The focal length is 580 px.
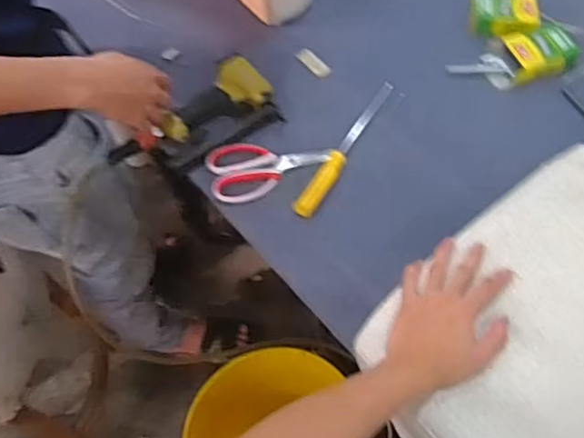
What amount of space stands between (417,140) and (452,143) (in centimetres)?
5.5

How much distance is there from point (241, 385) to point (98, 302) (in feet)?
1.139

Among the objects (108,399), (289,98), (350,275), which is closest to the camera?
(350,275)

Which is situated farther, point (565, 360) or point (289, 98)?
point (289, 98)

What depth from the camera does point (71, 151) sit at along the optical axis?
0.915m

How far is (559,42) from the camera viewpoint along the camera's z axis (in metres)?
0.961

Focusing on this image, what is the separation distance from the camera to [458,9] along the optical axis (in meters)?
1.109

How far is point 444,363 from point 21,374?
797 millimetres

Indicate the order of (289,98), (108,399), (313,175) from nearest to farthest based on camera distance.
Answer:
(313,175) → (289,98) → (108,399)

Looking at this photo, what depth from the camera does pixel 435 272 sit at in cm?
67.5

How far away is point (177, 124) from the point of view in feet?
3.134

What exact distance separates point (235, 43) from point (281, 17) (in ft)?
0.303

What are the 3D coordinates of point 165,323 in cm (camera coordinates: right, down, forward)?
(-31.0, 27.7, 157.4)

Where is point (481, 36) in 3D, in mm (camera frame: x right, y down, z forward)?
(348, -329, 1037)

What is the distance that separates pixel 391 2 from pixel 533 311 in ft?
2.402

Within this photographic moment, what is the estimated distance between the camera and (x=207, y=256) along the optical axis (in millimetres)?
1753

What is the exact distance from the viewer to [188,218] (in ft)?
5.766

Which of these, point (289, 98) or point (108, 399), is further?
point (108, 399)

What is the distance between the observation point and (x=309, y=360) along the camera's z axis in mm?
1192

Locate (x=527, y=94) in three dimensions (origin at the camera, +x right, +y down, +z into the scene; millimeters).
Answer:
(395, -209, 934)

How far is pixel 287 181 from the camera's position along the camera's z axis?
0.881 metres

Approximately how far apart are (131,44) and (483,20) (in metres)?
0.619

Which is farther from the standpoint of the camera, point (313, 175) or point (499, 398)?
point (313, 175)
